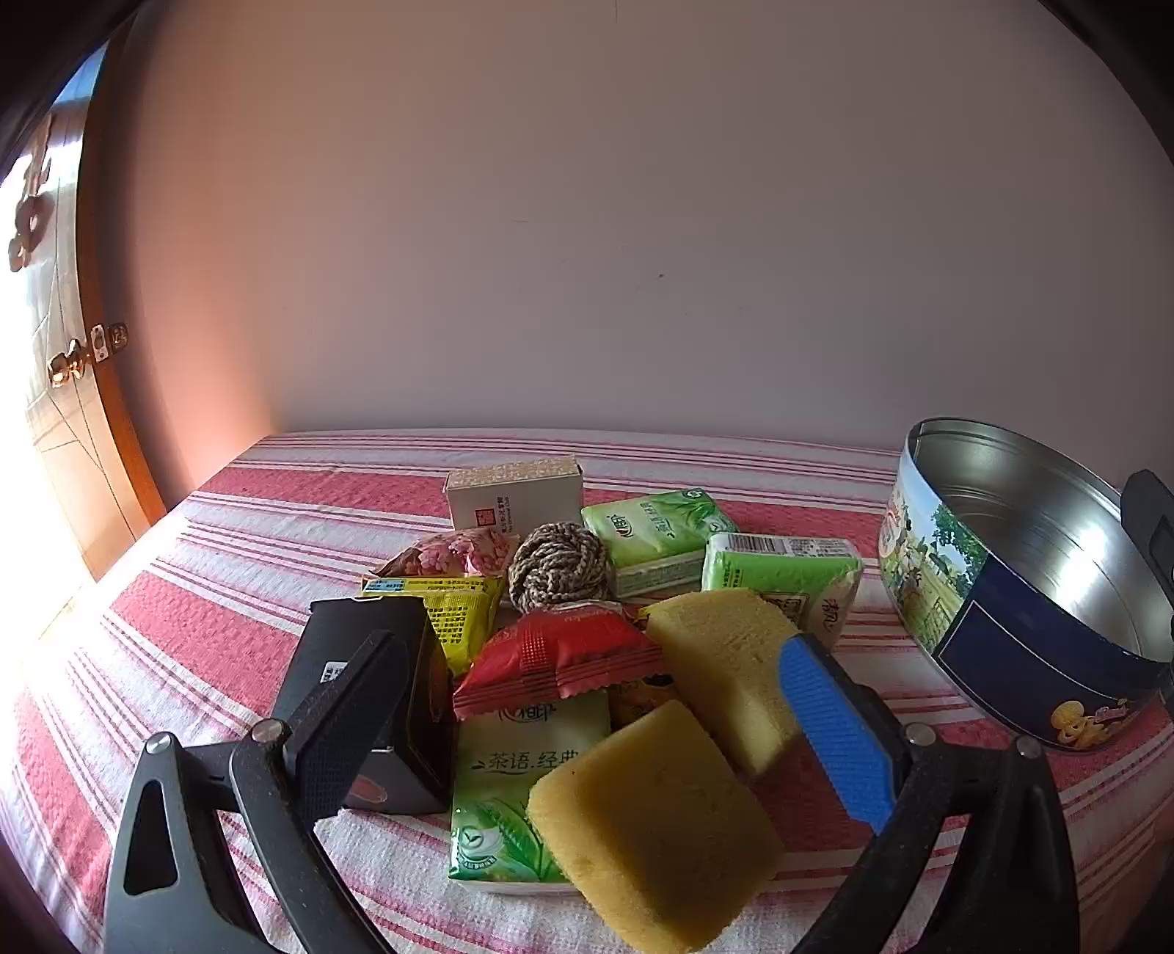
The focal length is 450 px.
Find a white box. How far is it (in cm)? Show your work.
Location: (514, 492)
Edge pixels: (448, 509), (582, 490)
Apparent size = sqrt((582 - 448)**2 + (509 - 490)**2) = 135 px
Actual size ~ 7.8 cm
Depth = focal length * actual size / apparent size = 450 * 7.8 / 135 = 26.0 cm
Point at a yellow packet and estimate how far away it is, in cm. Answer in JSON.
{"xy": [459, 613], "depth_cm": 18.6}
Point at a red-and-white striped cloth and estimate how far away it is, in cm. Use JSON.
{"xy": [221, 588], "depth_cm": 22.6}
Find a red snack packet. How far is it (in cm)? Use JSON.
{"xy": [566, 654], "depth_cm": 12.0}
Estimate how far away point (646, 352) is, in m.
0.367
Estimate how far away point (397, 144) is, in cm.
28.7
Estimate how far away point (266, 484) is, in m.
0.348
